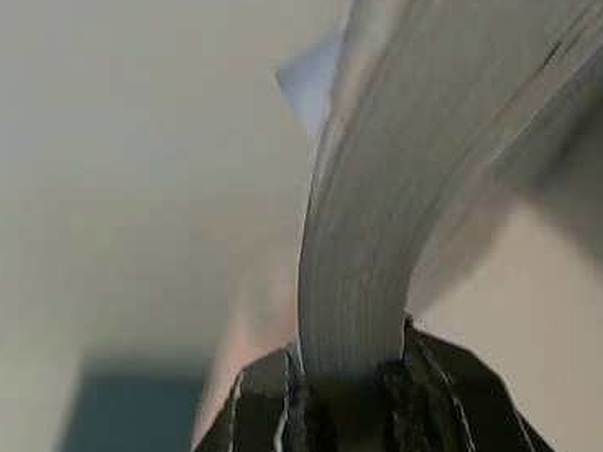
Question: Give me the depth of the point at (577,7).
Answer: ~0.066 meters

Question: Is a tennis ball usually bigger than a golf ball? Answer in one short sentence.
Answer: Yes, a tennis ball is bigger than a golf ball.

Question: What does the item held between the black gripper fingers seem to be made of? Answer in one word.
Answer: Paper

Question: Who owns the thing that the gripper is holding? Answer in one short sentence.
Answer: I can't tell who owns it from the photo.

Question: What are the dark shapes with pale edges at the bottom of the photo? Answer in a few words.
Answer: The gripper's fingers

